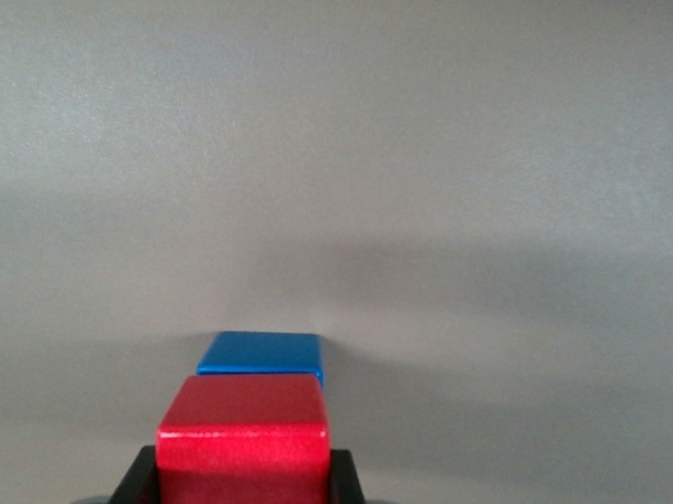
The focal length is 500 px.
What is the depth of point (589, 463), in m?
0.238
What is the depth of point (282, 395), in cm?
16.1
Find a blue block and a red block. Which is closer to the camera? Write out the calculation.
Blue block: pixel (263, 355), depth ~ 20.2 cm
Red block: pixel (244, 478), depth ~ 14.0 cm
Compare the depths: 14.0 < 20.2
Closer to the camera: red block
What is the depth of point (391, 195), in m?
0.219
